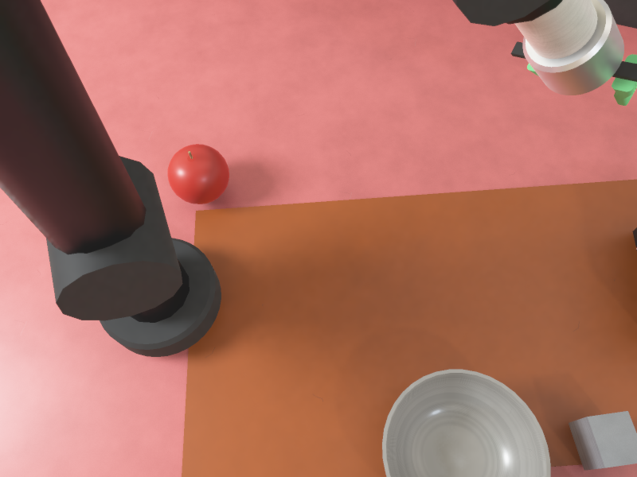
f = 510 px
[INFO] closer one (the spot at pixel (48,188), the block located at (605,440)): spot at pixel (48,188)
[INFO] depth to the spot at pixel (187,303) (meters): 0.480
[INFO] the spot at pixel (437,378) depth (meters): 0.437
[INFO] measured depth of the spot at pixel (501,397) (meters): 0.434
